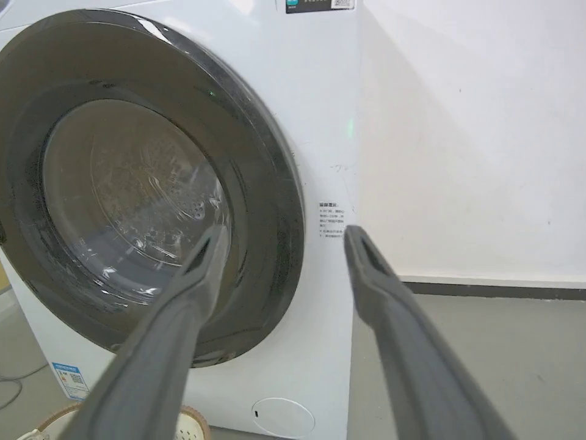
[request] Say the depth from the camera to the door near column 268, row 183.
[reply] It's about 32.1cm away.
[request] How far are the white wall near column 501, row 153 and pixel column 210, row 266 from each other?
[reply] Best guess: 90.1cm.
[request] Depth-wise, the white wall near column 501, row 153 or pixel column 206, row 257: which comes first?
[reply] Pixel column 206, row 257, I think.
